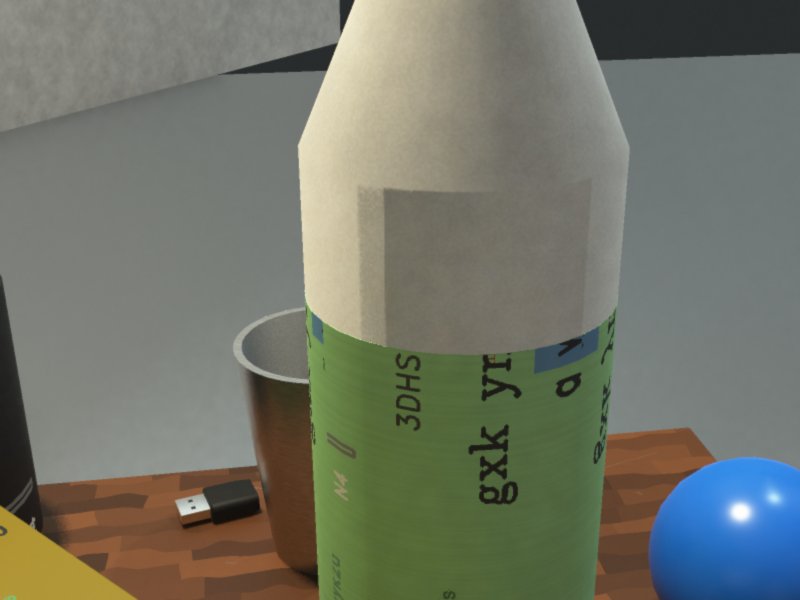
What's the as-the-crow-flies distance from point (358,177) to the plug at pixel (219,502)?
24cm
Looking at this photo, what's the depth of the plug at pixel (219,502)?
42cm
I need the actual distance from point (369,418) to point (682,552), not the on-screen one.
14cm
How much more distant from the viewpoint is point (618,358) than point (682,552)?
166cm
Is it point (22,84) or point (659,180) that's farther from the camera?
point (22,84)
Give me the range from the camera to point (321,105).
23cm
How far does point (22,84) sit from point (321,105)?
383cm
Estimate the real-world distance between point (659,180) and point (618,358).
123cm
